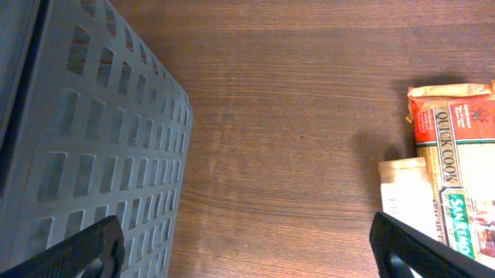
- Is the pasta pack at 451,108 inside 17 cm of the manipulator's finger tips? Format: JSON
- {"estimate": false}
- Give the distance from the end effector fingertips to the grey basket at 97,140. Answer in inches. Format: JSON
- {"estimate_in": 5.1}
